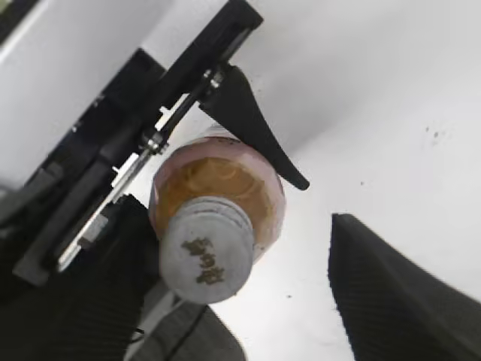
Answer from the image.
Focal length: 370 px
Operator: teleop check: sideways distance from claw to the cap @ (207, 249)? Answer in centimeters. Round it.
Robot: It's 1 centimetre to the left.
